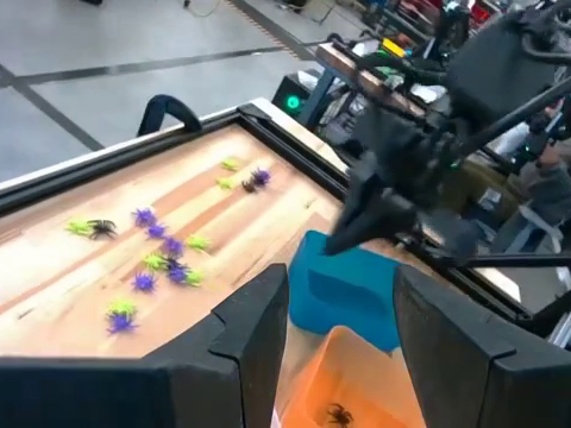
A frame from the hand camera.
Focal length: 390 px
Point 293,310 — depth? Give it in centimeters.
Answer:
49.6
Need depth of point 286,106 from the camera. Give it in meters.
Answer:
2.387
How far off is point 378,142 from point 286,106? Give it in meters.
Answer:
2.163
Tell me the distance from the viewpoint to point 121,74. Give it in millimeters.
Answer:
2508
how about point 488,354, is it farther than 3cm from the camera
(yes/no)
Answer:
yes
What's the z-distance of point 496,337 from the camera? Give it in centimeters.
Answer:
6.3
